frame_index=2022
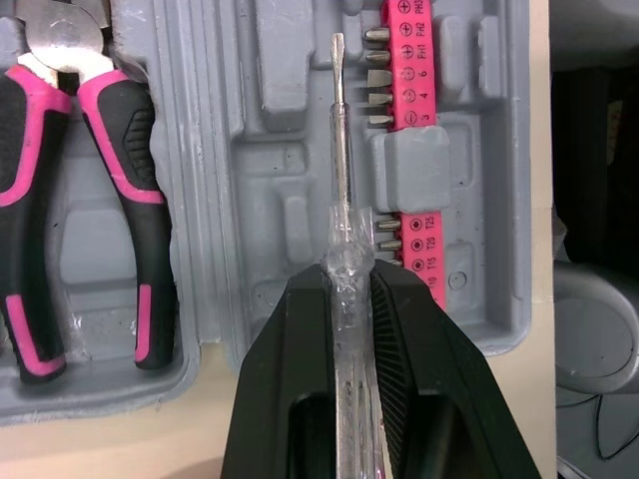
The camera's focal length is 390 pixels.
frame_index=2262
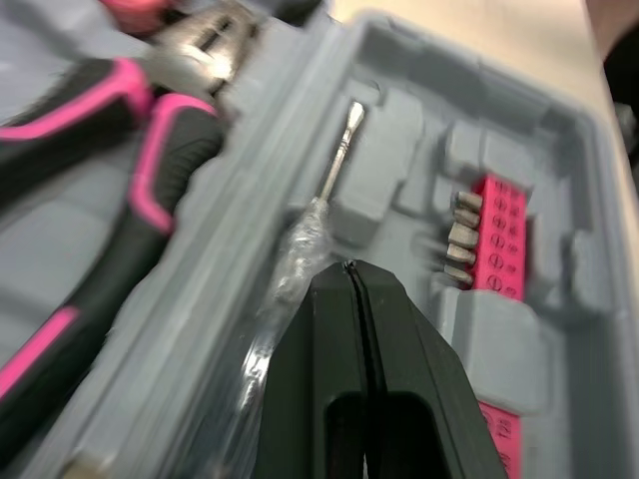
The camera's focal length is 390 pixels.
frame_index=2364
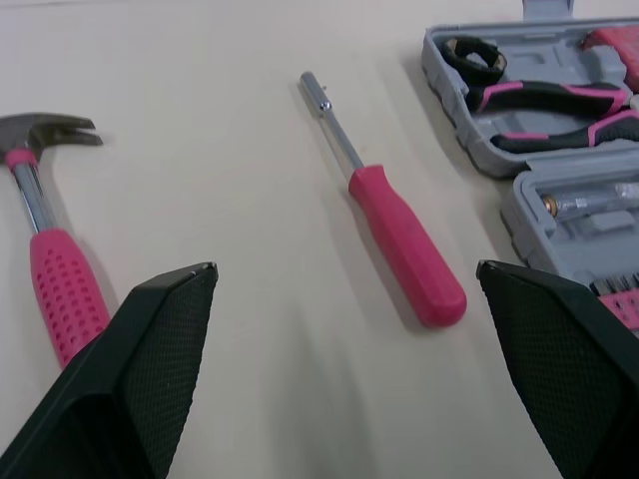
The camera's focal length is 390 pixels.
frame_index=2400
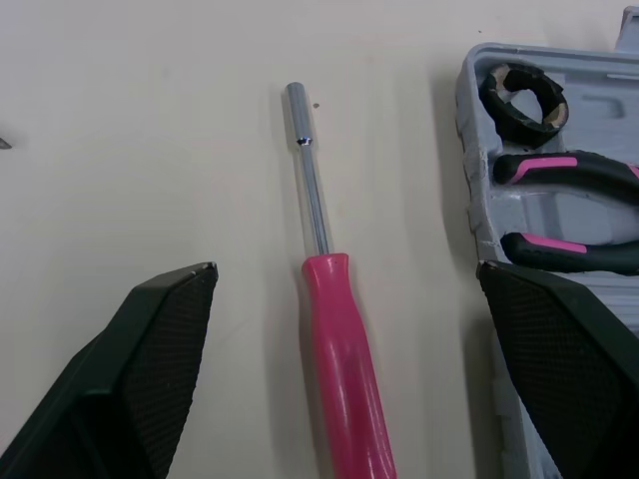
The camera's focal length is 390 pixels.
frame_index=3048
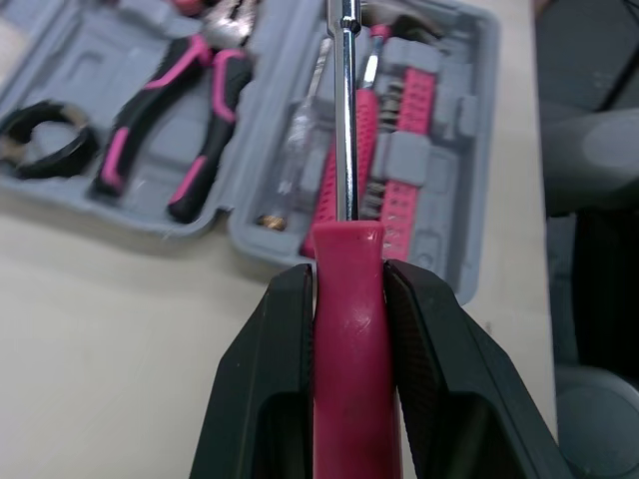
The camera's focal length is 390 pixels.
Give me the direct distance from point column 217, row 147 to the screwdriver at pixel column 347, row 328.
14.6 cm
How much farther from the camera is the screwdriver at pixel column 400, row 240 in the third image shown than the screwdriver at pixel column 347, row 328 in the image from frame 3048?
10.0 cm
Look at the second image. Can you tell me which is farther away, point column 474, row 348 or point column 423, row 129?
point column 423, row 129
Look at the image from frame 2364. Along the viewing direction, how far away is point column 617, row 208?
21.5 cm
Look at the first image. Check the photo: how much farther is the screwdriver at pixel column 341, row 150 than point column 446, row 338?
4.3 cm
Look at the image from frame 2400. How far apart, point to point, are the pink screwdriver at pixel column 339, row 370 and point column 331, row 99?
13.4 cm
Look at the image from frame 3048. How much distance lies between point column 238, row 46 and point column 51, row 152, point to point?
11.4 cm
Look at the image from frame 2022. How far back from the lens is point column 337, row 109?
11.3 cm
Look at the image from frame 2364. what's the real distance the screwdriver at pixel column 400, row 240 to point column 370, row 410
7.6 cm
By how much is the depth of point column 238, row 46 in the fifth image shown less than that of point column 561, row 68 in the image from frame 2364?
4.7 cm
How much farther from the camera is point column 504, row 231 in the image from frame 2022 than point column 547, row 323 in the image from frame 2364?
8.8 cm
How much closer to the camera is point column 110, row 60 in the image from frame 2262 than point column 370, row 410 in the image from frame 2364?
4.7 cm
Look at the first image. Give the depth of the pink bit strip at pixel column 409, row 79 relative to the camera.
14.7 cm
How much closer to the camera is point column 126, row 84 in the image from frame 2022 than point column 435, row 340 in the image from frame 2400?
3.1 cm
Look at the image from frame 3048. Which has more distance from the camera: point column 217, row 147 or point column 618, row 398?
point column 618, row 398
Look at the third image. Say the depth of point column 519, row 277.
8.4 cm
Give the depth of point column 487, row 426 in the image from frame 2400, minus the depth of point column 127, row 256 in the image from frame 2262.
5.6 cm
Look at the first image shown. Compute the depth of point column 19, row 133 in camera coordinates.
12.9 cm
